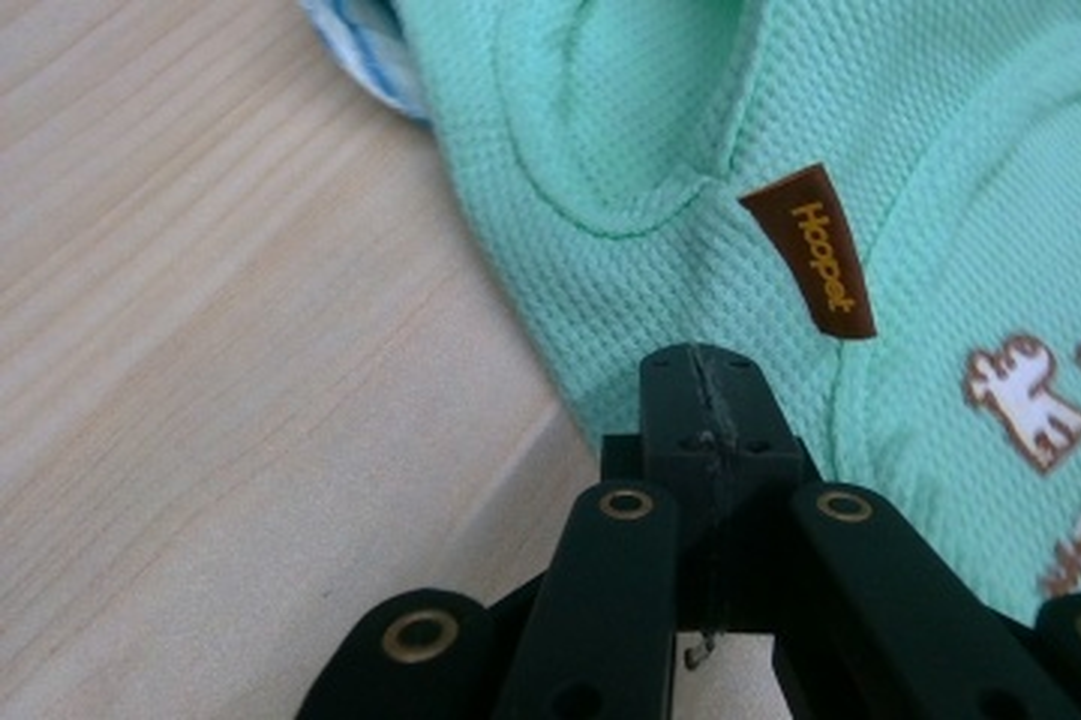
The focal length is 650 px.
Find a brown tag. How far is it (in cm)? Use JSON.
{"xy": [794, 205], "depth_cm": 9.0}
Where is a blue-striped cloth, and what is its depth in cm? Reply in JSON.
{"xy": [352, 28], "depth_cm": 12.9}
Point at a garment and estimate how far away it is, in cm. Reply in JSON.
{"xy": [1037, 136], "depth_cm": 13.2}
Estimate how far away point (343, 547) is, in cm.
10.4
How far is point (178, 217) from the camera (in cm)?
12.1
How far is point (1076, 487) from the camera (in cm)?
11.1
